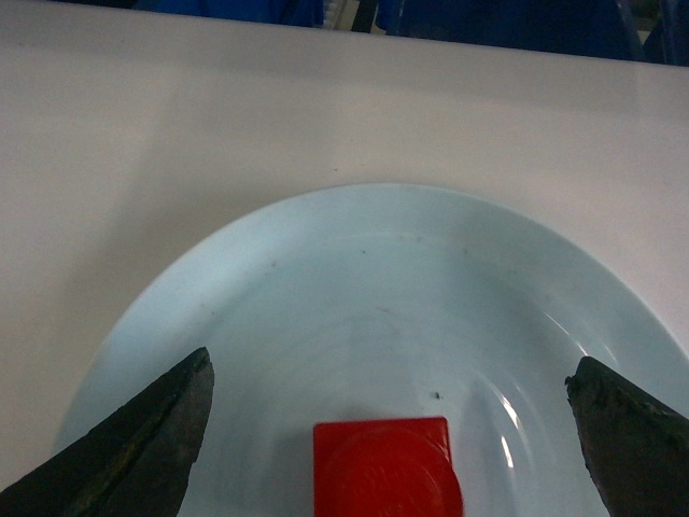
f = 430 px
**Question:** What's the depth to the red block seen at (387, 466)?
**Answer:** In this image, the depth of the red block seen at (387, 466) is roughly 8.0cm.

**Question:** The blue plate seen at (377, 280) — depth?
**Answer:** The estimated depth of the blue plate seen at (377, 280) from the camera is 14.7cm.

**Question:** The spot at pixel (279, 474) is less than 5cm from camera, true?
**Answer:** no

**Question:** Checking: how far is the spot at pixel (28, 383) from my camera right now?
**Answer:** The spot at pixel (28, 383) lies at roughly 13.6cm from the camera.

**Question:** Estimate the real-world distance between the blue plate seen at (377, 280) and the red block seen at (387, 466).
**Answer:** Taking depth into account, the blue plate seen at (377, 280) and the red block seen at (387, 466) are 7.5cm apart.

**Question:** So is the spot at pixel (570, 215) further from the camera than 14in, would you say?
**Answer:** no

